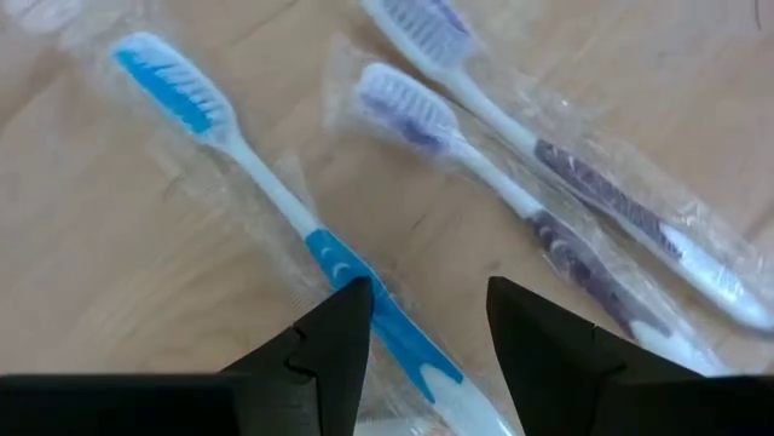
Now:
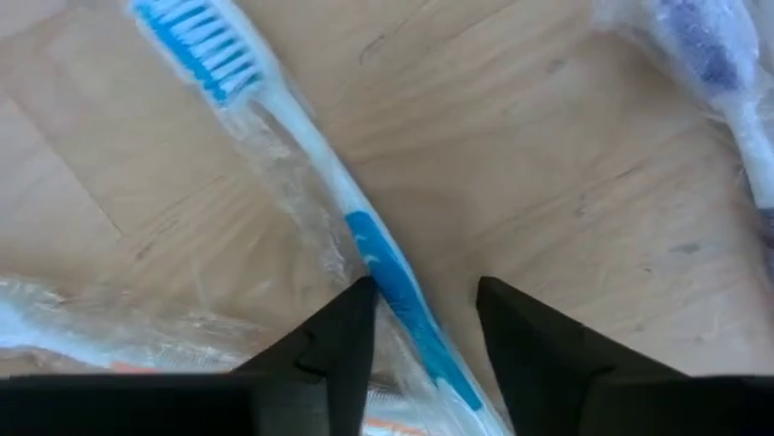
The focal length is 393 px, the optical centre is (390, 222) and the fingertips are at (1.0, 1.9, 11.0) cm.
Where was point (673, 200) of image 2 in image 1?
[464, 231]
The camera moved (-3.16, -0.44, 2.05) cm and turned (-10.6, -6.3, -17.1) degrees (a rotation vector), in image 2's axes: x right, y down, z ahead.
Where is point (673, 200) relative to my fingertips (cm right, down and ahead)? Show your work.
Match in image 1: (464, 231)
Lens distortion: small
Without the rotation = (464, 231) rotated by (10.6, 6.3, 17.1) degrees = (515, 187)
Disparity in x = 515 − 673 = -158 px
Pixels from centre = 515 − 390 = 125 px
Depth = (focal length × move right − pixels from centre × move ahead) / disparity = (393 × (-3.16) − 125 × 2.05) / (-158) = (-1241.88 − 256.25) / (-158) = -1498.13 / (-158) = 9.5 cm
Right of the camera = (x − centre x) × depth / focal length = (673 − 390) × 9.5 / 393 = 6.8 cm
Down from the camera = (y − centre y) × depth / focal length = (200 − 222) × 9.5 / 393 = -0.5 cm
Offset = (right, down, depth) − fingertips = (6.8, -0.5, 9.5) − (1.0, 1.9, 11.0) = (5.8, -2.4, -1.5) cm
Would the fingertips close on that exact spot? no
